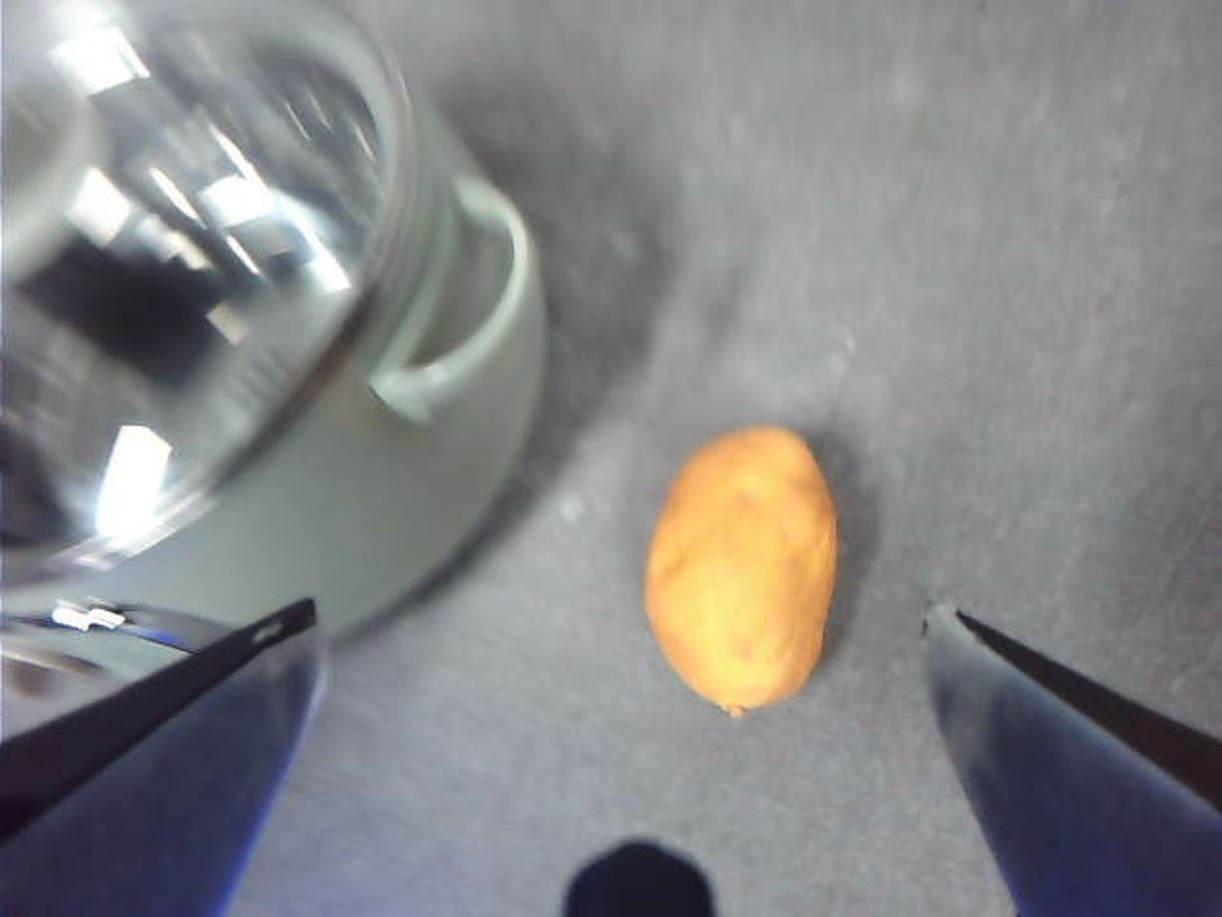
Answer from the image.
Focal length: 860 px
How long is the potato at 743,566 in reality? No need to be exact.

9 cm

Ignore everything else; how wide is the potato at 743,566? No need to be exact.

6 cm

How much distance separates the camera from the potato at 743,566? No need to be exact.

27 cm

